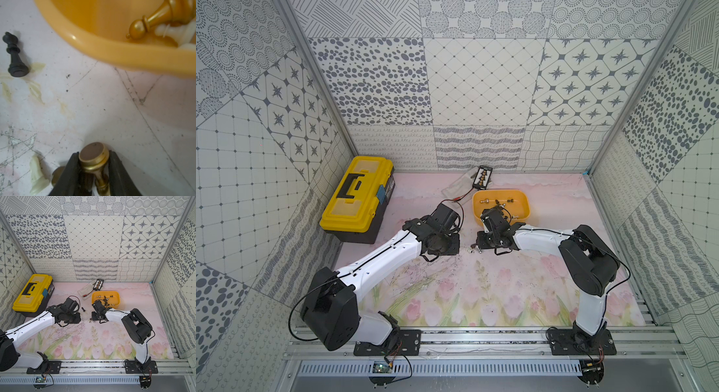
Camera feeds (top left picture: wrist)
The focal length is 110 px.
Left of the end effector or right of it, where's the white knight @ (36,174)? Return JSON.
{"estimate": "left"}
From the camera's perspective on the wrist, up or down to point at the white knight @ (36,174)? Return JSON.
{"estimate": "down"}
